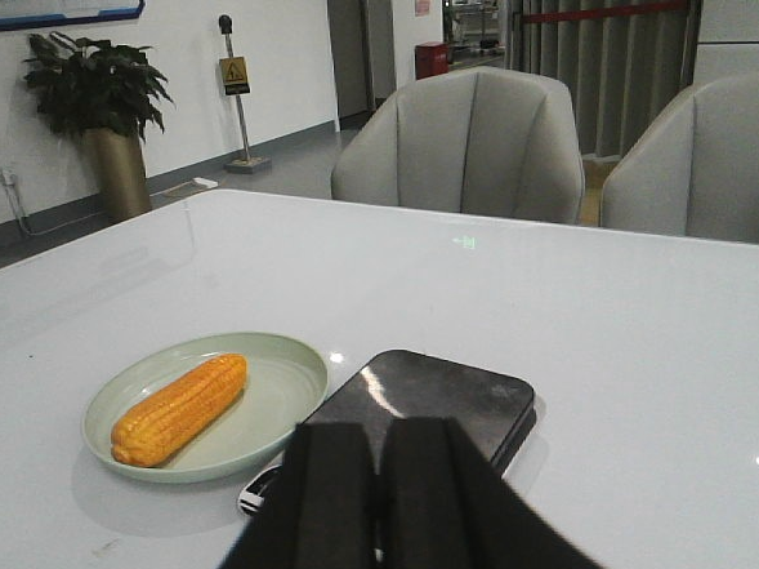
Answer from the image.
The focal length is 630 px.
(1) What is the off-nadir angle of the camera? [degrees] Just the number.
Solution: 66
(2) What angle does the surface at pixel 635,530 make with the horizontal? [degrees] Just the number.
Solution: 0
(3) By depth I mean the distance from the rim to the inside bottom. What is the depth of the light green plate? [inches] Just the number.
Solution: 0.9
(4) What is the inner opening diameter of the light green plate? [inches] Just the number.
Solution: 7.6
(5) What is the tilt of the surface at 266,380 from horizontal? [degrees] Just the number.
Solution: 3
